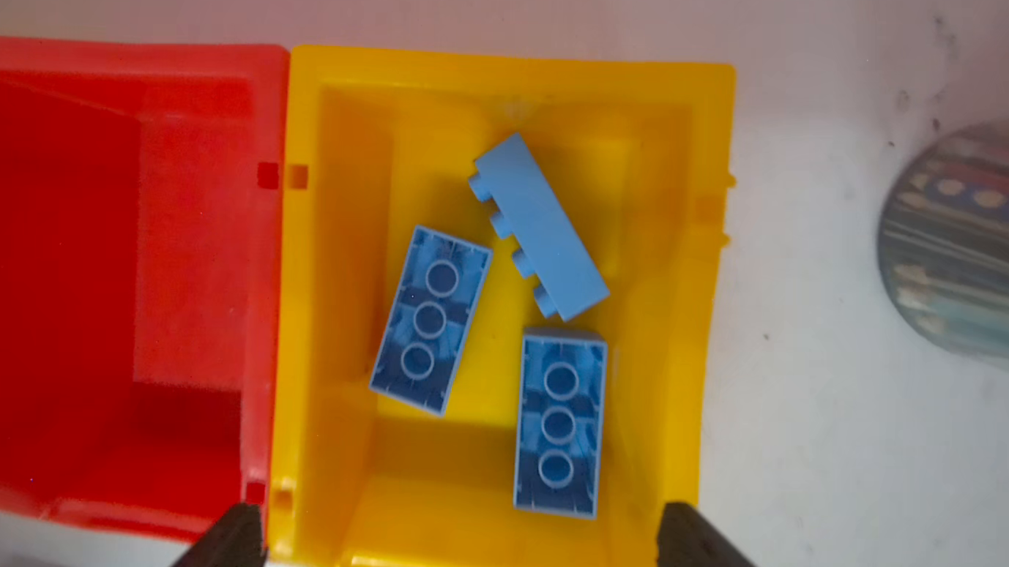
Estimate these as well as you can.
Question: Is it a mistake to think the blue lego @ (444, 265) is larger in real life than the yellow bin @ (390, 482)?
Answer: yes

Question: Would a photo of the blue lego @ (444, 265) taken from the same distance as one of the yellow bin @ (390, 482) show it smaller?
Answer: yes

